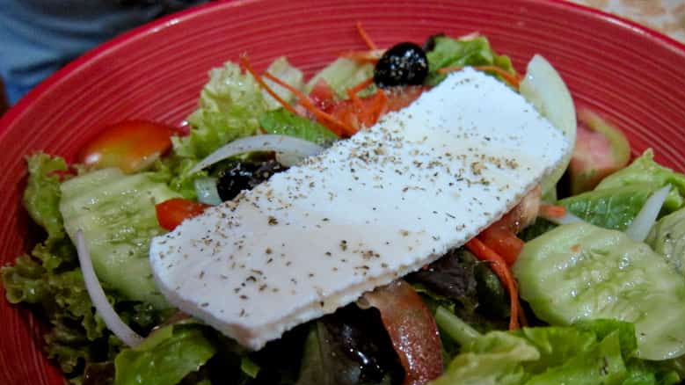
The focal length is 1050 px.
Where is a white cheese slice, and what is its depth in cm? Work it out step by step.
Location: (358, 213)
Endpoints: (175, 304), (548, 121)
Apparent span = √((548 - 175)² + (304 - 121)²) = 415 px
Actual span ≈ 9.5 cm
Depth = focal length · actual span / apparent span = 1050 · 9.5 / 415 = 24.0 cm
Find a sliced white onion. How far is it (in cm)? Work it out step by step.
Location: (552, 110)
Endpoints: (540, 55), (554, 199)
Apparent span = √((554 - 540)² + (199 - 55)²) = 145 px
Actual span ≈ 4.1 cm
Depth = focal length · actual span / apparent span = 1050 · 4.1 / 145 = 29.7 cm
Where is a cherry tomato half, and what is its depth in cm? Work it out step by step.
Location: (127, 145)
Endpoints: (76, 156), (174, 134)
Apparent span = √((174 - 76)² + (156 - 134)²) = 100 px
Actual span ≈ 2.7 cm
Depth = focal length · actual span / apparent span = 1050 · 2.7 / 100 = 28.4 cm
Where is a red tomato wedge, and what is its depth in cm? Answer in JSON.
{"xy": [418, 372], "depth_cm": 22.5}
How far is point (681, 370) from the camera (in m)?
0.236
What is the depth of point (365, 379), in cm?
22.8
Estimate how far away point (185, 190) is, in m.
0.274
